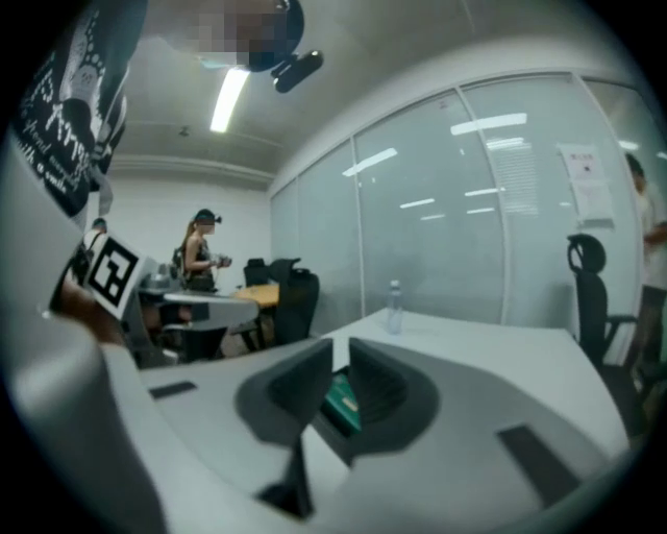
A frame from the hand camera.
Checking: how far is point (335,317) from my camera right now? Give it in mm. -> 1743 millimeters
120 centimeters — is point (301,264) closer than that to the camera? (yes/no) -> No
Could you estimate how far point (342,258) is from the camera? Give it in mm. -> 1598 millimeters
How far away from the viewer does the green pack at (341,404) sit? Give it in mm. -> 214 millimeters
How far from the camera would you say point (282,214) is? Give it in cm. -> 257.3 centimeters
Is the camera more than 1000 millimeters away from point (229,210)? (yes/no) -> Yes
